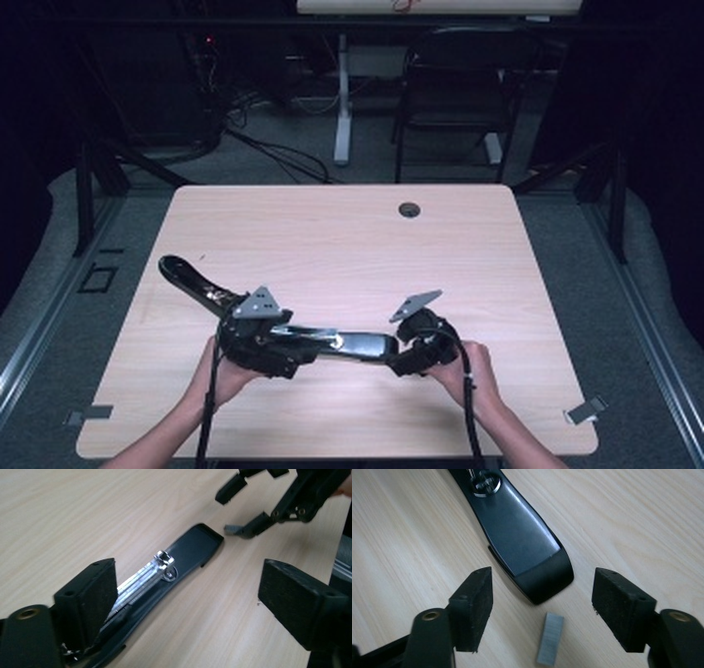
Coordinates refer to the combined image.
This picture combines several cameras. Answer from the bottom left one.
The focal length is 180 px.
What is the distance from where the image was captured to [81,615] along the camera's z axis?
0.069m

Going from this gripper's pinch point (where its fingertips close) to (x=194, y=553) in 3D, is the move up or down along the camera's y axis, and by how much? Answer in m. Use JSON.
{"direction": "up", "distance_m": 0.021}

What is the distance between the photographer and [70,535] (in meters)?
0.240

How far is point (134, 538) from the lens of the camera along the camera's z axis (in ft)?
0.819

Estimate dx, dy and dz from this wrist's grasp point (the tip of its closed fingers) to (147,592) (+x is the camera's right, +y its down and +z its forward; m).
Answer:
(-0.041, 0.025, 0.085)

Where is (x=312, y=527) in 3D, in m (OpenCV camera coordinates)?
(0.235, -0.071, 0.307)

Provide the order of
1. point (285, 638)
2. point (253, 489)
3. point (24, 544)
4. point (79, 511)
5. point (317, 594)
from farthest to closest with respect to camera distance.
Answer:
1. point (253, 489)
2. point (79, 511)
3. point (24, 544)
4. point (285, 638)
5. point (317, 594)

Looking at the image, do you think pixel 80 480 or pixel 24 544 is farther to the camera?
pixel 80 480

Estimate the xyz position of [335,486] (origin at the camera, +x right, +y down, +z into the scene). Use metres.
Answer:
(0.152, -0.078, 0.171)

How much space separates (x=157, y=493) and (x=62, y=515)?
0.485 ft

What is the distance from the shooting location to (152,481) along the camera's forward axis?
0.317 metres

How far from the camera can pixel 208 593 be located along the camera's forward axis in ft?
0.726

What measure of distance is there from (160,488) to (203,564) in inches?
6.53

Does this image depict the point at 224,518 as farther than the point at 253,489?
No

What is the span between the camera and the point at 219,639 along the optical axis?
0.639ft

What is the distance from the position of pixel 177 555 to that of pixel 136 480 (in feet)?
0.580

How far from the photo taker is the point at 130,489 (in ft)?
0.980

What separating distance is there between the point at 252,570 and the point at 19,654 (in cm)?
24.8

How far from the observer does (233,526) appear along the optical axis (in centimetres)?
27.1

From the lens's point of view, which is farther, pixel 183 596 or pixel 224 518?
pixel 224 518

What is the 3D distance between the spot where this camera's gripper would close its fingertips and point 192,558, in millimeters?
117

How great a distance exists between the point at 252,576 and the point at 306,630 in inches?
7.15

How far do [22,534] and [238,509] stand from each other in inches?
12.57

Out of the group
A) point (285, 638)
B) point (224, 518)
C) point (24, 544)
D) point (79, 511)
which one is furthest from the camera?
point (224, 518)

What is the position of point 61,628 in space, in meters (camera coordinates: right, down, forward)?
(-0.044, 0.023, 0.069)

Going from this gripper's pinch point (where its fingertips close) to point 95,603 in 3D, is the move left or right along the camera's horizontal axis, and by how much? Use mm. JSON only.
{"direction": "left", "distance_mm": 45}

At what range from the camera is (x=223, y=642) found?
7.64 inches
